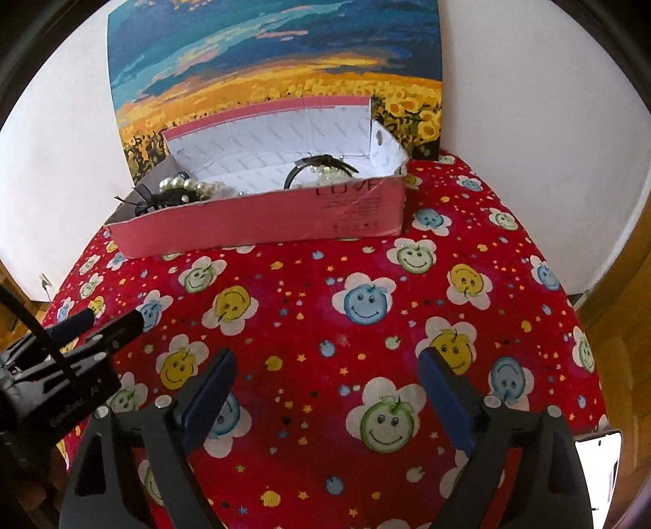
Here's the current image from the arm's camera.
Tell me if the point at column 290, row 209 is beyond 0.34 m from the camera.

no

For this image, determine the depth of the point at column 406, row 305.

0.146 m

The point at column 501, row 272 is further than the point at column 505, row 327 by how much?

0.028 m

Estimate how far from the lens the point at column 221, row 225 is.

0.173 m

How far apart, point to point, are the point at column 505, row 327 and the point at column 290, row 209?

0.162 m

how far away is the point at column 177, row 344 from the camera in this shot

0.138 m

